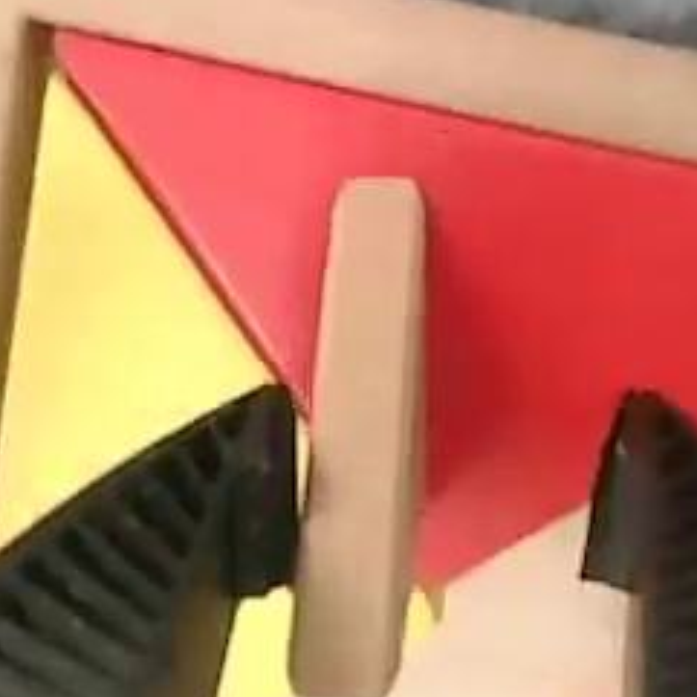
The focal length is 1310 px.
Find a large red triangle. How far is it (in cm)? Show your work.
Pixel: (597, 273)
Endpoints: (456, 573), (549, 138)
Span in the image = sqrt((549 - 456)^2 + (573 - 138)^2) = 445 px
Actual span: about 4.7 cm
Depth = focal length * actual span / span in the image = 1310 * 4.7 / 445 = 13.8 cm
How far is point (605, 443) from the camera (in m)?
0.128
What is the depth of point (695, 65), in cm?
12.3
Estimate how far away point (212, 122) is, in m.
0.130
